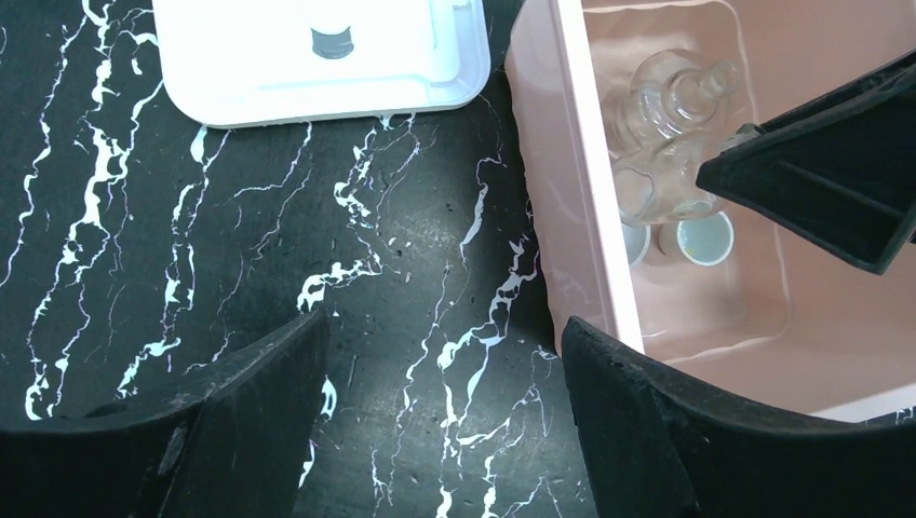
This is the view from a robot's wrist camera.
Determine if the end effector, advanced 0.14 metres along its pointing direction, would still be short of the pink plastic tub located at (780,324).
No.

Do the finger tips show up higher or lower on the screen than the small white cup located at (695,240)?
Lower.

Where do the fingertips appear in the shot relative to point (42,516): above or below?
Above.

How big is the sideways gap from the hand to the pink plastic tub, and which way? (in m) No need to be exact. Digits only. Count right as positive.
0.25

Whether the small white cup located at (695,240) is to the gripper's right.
Yes.

